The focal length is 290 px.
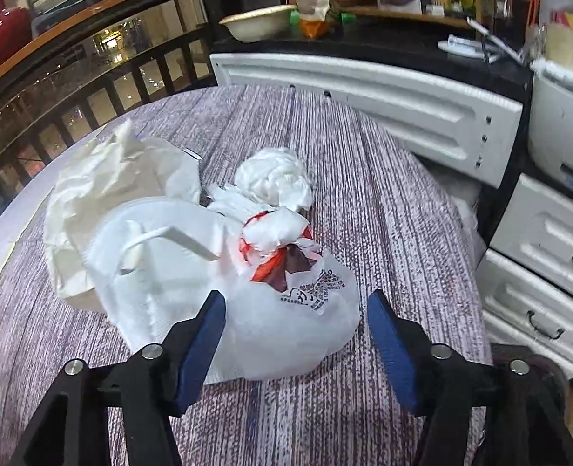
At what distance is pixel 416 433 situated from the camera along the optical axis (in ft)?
0.336

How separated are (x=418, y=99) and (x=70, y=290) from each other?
48.8 cm

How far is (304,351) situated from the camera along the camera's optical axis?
0.377 feet

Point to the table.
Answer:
[297,436]

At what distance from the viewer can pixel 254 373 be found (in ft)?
0.382

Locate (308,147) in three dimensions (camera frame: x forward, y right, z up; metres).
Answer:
(0.268, 0.021, 0.082)

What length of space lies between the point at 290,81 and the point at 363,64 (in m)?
0.195

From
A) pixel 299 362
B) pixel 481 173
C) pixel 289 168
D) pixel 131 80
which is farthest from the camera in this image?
pixel 131 80

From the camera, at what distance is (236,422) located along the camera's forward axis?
0.407 feet

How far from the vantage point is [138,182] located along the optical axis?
0.173 m

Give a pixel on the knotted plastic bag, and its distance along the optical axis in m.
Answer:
(297, 297), 0.116 m

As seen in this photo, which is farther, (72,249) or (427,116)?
(427,116)

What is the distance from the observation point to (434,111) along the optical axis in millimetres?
373

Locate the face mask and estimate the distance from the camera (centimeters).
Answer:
[157,259], 11.7 centimeters

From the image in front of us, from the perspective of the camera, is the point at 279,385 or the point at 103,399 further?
the point at 279,385

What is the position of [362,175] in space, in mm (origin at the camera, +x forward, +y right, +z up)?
(227, 62, 47)

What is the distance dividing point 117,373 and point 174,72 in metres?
1.500

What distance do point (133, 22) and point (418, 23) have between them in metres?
1.211

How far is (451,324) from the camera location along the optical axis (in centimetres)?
13.4

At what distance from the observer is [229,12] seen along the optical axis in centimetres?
99.4
